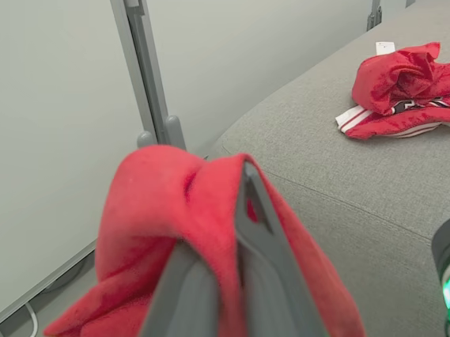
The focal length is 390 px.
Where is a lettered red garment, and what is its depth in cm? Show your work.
Pixel: (414, 91)
Opposite edges: (409, 47), (428, 129)
Size in the image = √((428 − 409)² + (129 − 47)²) = 84 px
True size ≈ 10.1 cm
Depth = focal length × true size ÷ size in the image = 390 × 10.1 ÷ 84 = 46.9 cm
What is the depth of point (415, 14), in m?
0.95
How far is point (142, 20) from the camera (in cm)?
72.0
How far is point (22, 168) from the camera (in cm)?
62.0
